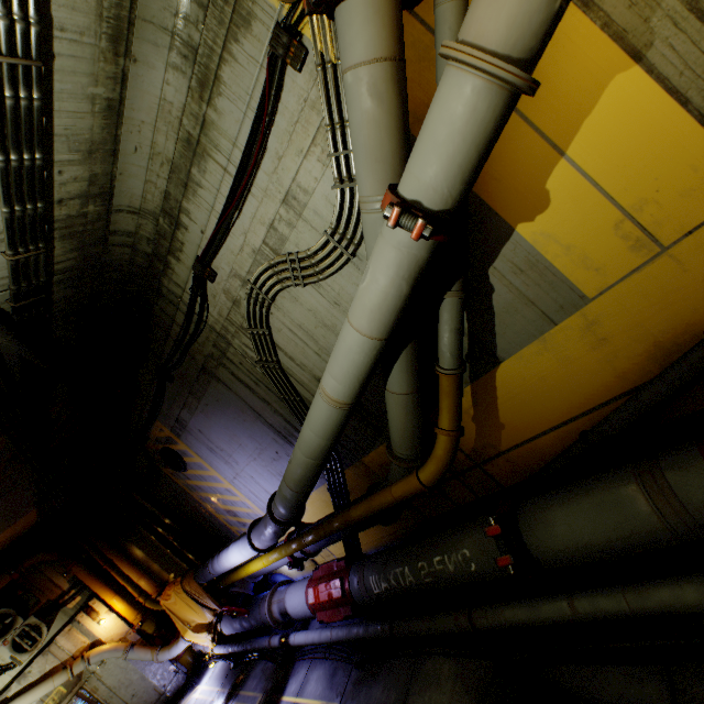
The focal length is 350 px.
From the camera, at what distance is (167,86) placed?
405cm

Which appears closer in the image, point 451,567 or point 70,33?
point 70,33

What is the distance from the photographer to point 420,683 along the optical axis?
4.31 m

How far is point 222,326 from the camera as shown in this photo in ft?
19.0

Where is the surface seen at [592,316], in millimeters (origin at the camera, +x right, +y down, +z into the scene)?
(2379, -354, 3484)

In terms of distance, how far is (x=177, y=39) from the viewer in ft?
12.3

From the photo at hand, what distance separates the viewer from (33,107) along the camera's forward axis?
10.7ft

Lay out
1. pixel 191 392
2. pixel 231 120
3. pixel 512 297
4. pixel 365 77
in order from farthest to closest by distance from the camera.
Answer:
pixel 191 392 → pixel 231 120 → pixel 512 297 → pixel 365 77

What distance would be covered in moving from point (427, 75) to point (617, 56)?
1.41 meters

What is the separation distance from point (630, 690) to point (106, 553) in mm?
14766

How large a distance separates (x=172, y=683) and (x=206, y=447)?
9502 millimetres

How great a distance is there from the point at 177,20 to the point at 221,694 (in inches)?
507

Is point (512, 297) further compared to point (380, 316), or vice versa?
point (512, 297)

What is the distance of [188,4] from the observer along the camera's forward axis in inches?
140

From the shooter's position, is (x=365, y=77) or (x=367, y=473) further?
(x=367, y=473)

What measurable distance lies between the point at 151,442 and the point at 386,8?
987 centimetres

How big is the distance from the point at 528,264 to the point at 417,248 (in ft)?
4.96

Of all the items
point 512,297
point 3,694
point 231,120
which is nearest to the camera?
point 512,297

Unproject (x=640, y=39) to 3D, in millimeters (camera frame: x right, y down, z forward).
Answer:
(2046, -2217, 2494)

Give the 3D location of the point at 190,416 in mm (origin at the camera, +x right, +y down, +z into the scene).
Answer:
(-3509, 1401, 7664)

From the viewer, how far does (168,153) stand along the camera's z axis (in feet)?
15.0

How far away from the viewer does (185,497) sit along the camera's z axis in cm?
1003

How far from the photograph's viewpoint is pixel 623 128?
2.75 meters
